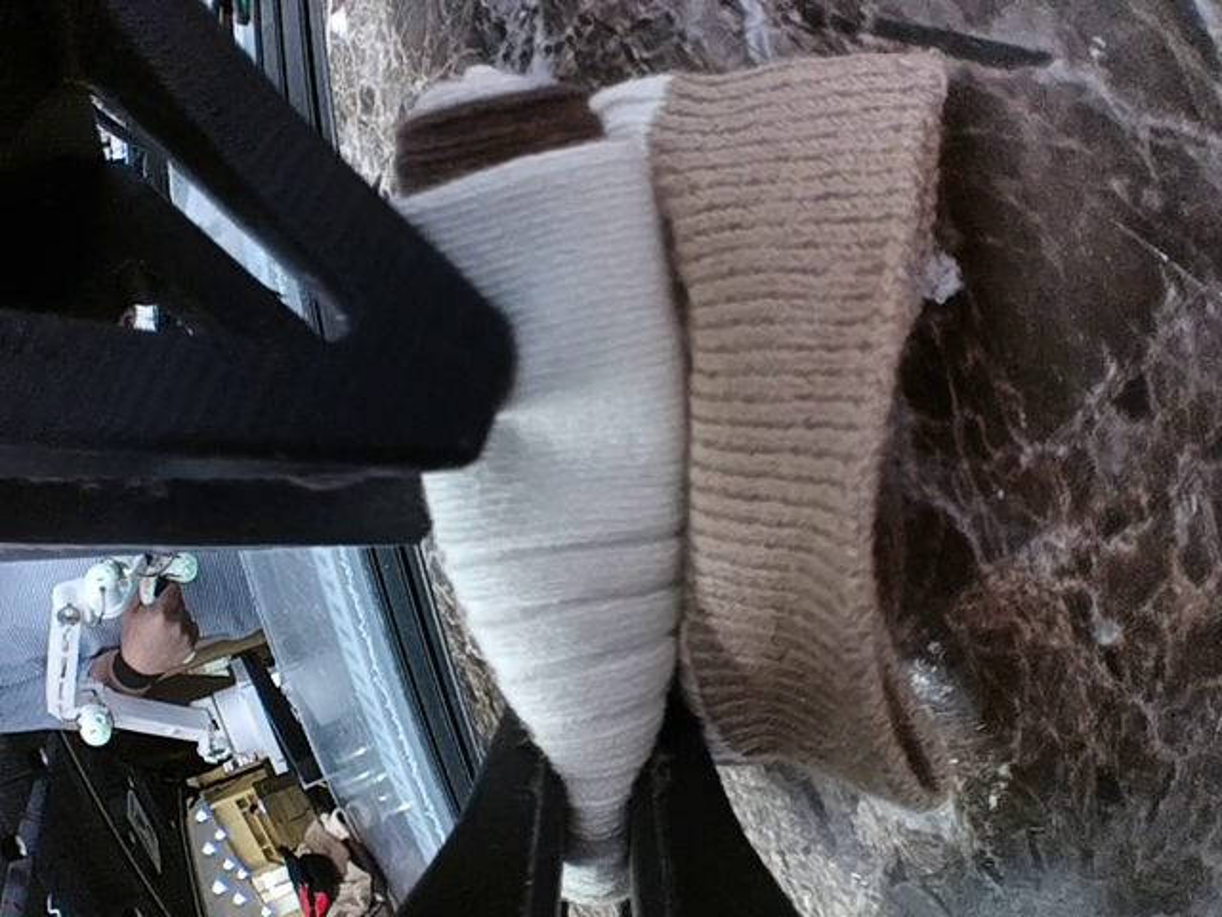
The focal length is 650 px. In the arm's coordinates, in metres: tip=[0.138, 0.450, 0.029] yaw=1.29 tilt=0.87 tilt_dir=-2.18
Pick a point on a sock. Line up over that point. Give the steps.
Sock: at (795, 167)
Where the gripper would land: (686, 643)
Gap right in the image: about 0.017 m
Gap up in the image: about 0.062 m
Image right, in the arm's axes = (cos(yaw), sin(yaw)) = (cos(1.29), sin(1.29)) = (0.277, 0.961)
Image up, in the arm's axes = (-sin(yaw), cos(yaw)) = (-0.961, 0.277)
Move = gap right * image right + gap up * image up = 0.017 * (0.277, 0.961) + 0.062 * (-0.961, 0.277) = (-0.055, 0.034) m
Goal = tip + move = (0.138, 0.450) + (-0.055, 0.034) = (0.083, 0.484) m
Distance to move = sqrt((-0.055)^2 + 0.034^2) = 0.065 m
Lined up already (within 0.02 m)? 0.065 >= 0.02, so no
